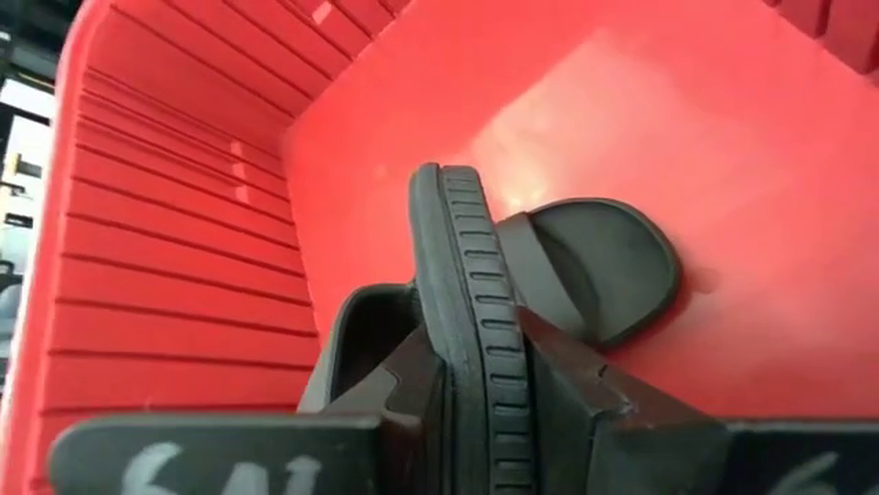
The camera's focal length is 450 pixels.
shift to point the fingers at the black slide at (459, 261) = Left: 1 cm, up: 2 cm
